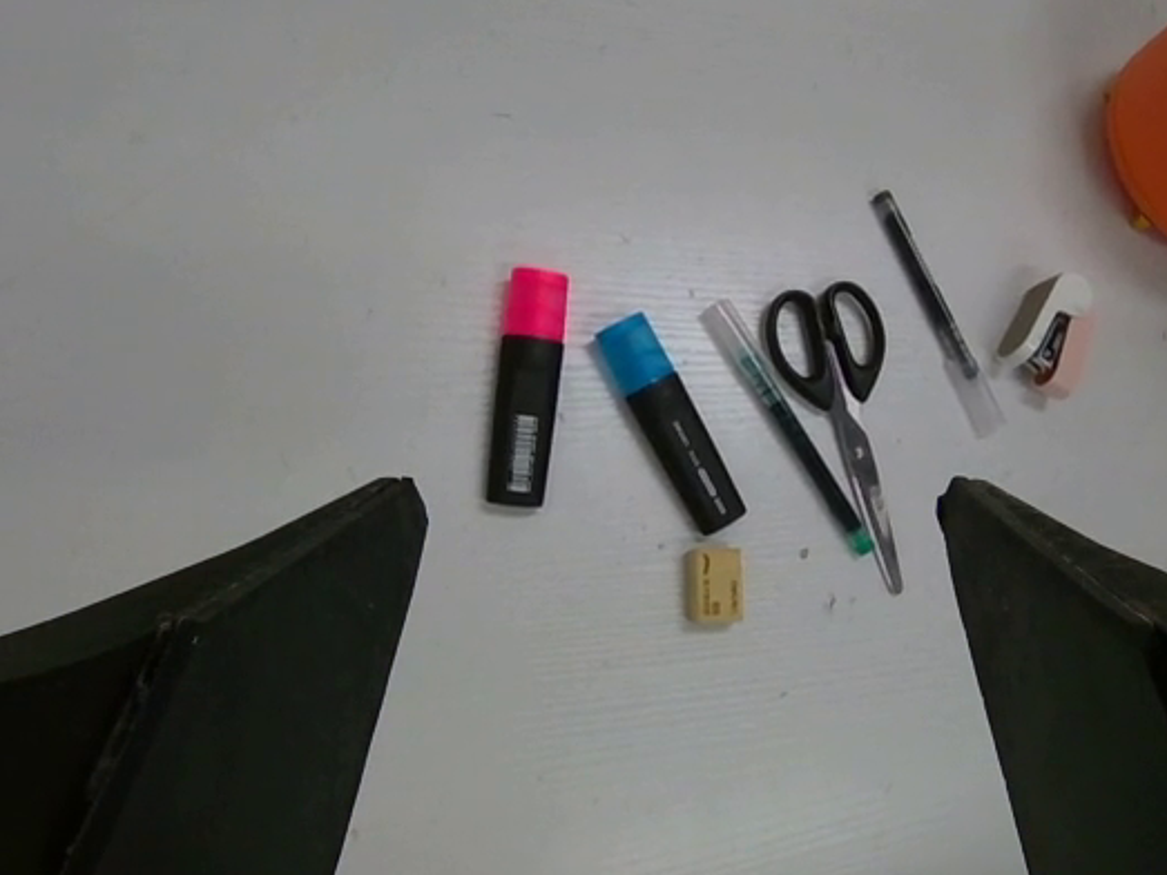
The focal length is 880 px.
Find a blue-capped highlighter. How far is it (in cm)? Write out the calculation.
Pixel: (643, 371)
Opposite edges: (616, 324), (725, 524)
Apparent size = sqrt((725 - 616)^2 + (524 - 324)^2) = 228 px
Actual size ≈ 10.2 cm
Depth = focal length * actual size / apparent size = 880 * 10.2 / 228 = 39.4 cm
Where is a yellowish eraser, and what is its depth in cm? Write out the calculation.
Pixel: (712, 568)
Opposite edges: (714, 547), (714, 623)
Apparent size = 623 - 547 = 76 px
Actual size ≈ 3.3 cm
Depth = focal length * actual size / apparent size = 880 * 3.3 / 76 = 38.2 cm
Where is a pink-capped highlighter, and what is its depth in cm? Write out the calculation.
Pixel: (534, 331)
Opposite edges: (511, 506), (541, 269)
Apparent size = sqrt((541 - 511)^2 + (506 - 269)^2) = 239 px
Actual size ≈ 10.4 cm
Depth = focal length * actual size / apparent size = 880 * 10.4 / 239 = 38.3 cm
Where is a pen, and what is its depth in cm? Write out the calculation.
Pixel: (721, 320)
Opposite edges: (713, 307), (867, 553)
Apparent size = sqrt((867 - 713)^2 + (553 - 307)^2) = 290 px
Actual size ≈ 14.0 cm
Depth = focal length * actual size / apparent size = 880 * 14.0 / 290 = 42.5 cm
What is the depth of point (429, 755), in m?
0.341
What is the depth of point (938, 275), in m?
0.476
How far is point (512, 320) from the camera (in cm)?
37.9
